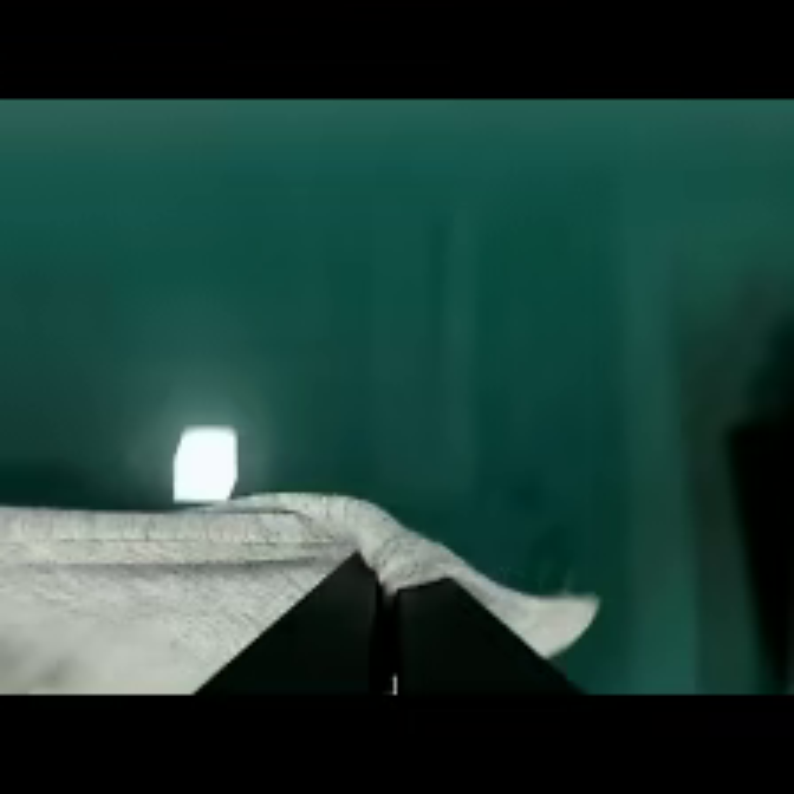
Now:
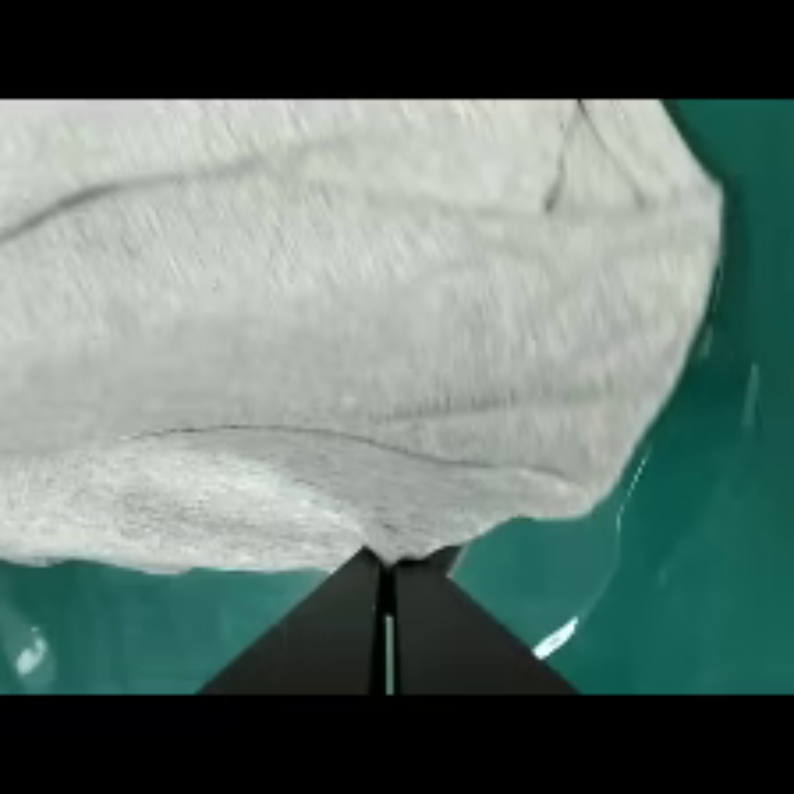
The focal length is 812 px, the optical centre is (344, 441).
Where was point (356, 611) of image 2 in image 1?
on the gripper
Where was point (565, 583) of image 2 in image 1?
out of view
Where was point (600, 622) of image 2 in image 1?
out of view
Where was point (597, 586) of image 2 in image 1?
out of view
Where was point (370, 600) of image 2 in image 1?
on the gripper
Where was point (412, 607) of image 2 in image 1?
on the gripper
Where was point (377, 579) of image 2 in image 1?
on the gripper
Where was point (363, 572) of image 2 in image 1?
on the gripper
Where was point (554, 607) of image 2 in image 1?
out of view
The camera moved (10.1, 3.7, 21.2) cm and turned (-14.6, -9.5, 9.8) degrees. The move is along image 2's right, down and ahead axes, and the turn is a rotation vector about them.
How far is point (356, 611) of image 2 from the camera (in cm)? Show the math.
Match in image 1: it moves with the camera, so can't triangulate
Depth by eye ≈ 12.9 cm
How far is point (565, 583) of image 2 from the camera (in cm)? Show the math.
Match in image 1: out of view, so can't triangulate
Depth by eye ≈ 32.3 cm
